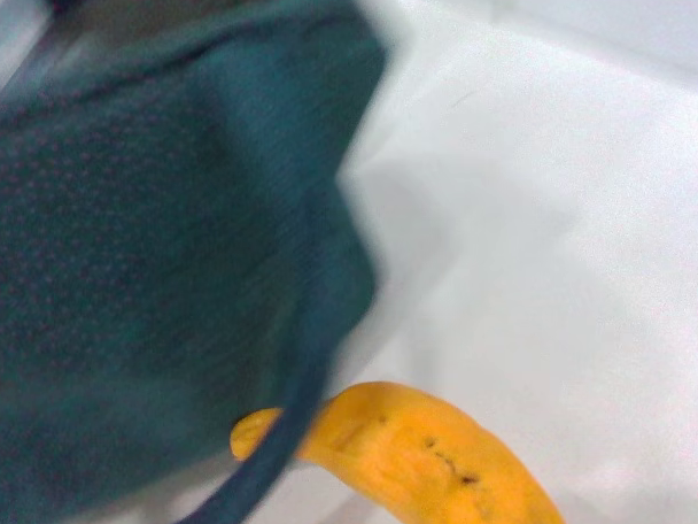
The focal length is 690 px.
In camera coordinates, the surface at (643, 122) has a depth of 32.8 centimetres.
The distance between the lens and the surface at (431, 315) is 30.3 centimetres.
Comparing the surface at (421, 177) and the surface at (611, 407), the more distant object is the surface at (421, 177).
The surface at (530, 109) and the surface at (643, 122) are 5.4 centimetres apart.
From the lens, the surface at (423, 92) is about 38.2 centimetres away.
